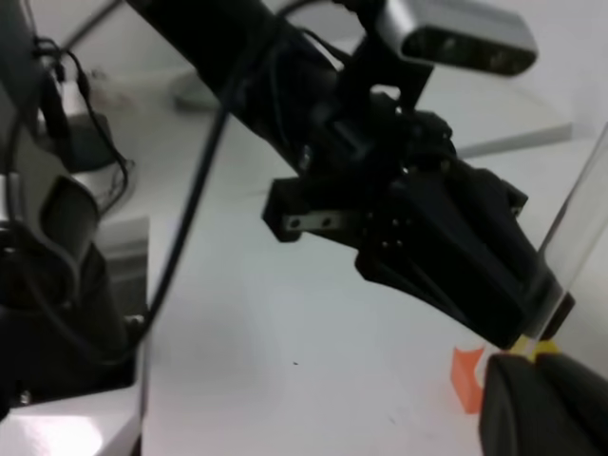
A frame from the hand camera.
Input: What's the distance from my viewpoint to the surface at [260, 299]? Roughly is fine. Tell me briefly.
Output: Depth: 557 millimetres.
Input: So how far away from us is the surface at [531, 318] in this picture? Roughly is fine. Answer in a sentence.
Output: I'd say 225 millimetres.
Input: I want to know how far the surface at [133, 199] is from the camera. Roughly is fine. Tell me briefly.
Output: Depth: 770 millimetres.
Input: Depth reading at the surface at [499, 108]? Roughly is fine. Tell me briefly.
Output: About 899 millimetres.
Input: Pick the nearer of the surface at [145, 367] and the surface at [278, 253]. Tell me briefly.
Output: Closer: the surface at [145, 367]
